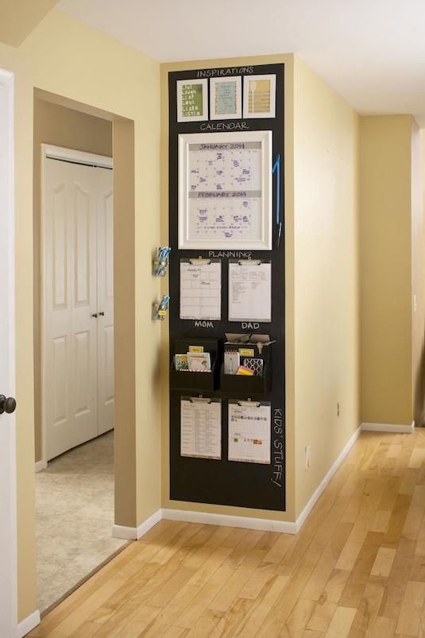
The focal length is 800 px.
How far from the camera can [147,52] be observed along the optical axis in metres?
3.92

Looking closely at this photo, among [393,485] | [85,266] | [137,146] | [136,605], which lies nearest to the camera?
[136,605]

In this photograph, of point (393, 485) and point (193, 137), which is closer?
point (193, 137)

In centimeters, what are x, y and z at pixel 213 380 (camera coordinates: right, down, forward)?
(0, 31, 404)

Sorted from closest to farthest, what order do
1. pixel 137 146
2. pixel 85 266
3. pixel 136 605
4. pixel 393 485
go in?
pixel 136 605
pixel 137 146
pixel 393 485
pixel 85 266

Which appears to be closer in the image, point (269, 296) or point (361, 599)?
point (361, 599)

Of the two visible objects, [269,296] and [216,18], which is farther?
[269,296]

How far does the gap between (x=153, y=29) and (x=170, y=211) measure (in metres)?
0.96

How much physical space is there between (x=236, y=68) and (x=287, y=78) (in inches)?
10.5

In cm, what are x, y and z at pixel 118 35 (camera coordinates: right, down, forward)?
(-42, -128, 363)

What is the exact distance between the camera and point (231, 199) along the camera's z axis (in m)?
4.11

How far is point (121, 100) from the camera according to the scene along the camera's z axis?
12.4ft

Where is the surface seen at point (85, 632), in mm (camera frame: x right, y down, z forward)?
(-485, 1193, 3064)

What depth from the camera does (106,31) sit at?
3.57 m

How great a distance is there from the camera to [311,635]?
3.03 meters

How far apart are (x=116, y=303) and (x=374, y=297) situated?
283 centimetres

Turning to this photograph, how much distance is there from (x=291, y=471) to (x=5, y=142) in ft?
7.21

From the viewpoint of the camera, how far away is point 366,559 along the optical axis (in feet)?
12.3

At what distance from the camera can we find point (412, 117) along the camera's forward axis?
19.9ft

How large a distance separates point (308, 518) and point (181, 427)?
0.85m

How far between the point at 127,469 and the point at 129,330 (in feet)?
2.31

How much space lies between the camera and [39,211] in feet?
17.4

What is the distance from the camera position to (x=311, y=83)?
4.34m
